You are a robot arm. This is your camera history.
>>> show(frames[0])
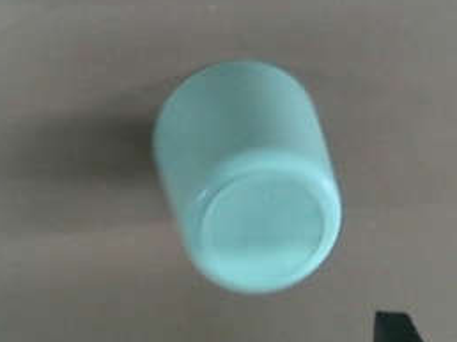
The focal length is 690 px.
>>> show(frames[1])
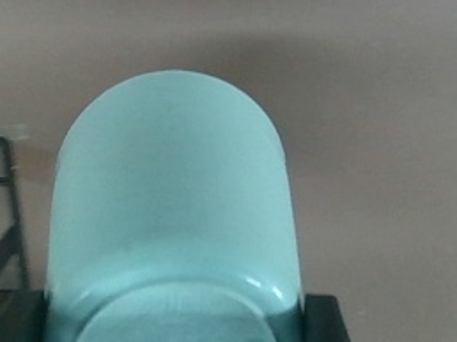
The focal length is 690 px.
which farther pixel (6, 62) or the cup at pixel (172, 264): pixel (6, 62)
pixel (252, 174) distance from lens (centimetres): 18
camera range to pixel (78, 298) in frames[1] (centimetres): 15
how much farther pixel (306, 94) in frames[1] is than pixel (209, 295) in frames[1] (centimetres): 27
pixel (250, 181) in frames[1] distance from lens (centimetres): 17
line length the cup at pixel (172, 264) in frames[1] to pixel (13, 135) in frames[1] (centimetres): 32
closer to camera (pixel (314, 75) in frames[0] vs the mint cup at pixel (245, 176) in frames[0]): mint cup at pixel (245, 176) in frames[0]
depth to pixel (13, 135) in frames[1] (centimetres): 44
